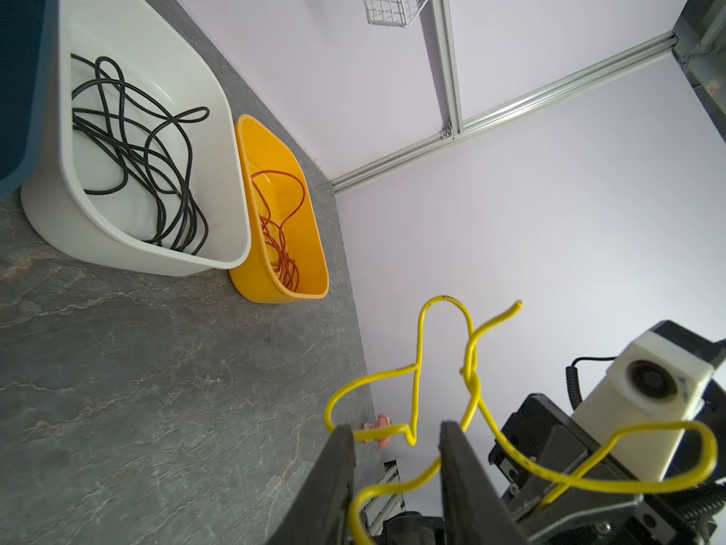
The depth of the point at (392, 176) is 91.0 cm.
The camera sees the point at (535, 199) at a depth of 74.9 cm.
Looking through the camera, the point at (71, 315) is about 24.1 cm away.
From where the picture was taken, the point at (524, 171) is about 77.4 cm away.
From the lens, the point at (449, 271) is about 78.3 cm away.
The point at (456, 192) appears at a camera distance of 82.8 cm.
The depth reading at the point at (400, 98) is 74.1 cm.
